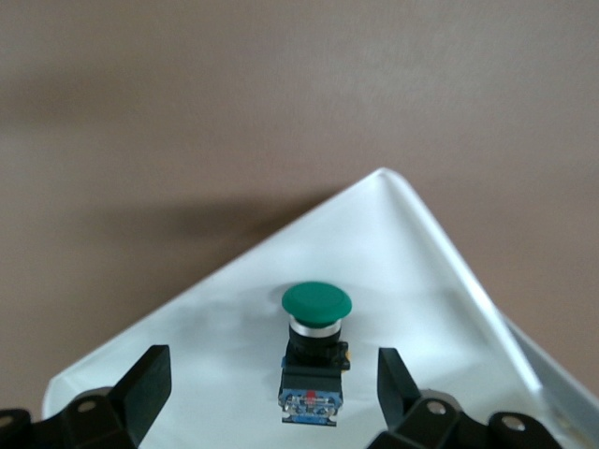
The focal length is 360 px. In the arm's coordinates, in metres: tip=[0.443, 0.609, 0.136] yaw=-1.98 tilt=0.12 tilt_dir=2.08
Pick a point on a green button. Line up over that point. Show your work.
Green button: pixel (315, 349)
Spot straight below the gripper: (287, 312)
Offset right in the image: about 0.016 m
Offset up in the image: about -0.021 m
Image right, in the arm's axes = (cos(yaw), sin(yaw)) = (cos(-1.98), sin(-1.98)) = (-0.398, -0.917)
Image up, in the arm's axes = (-sin(yaw), cos(yaw)) = (0.917, -0.398)
Move = offset right * image right + offset up * image up = 0.016 * (-0.398, -0.917) + (-0.021) * (0.917, -0.398) = (-0.026, -0.006) m
Target = tip + move = (0.443, 0.609) + (-0.026, -0.006) = (0.417, 0.603) m
Distance to move = sqrt((-0.026)^2 + (-0.006)^2) = 0.027 m
Already lined up (within 0.02 m)? 0.027 >= 0.02, so no
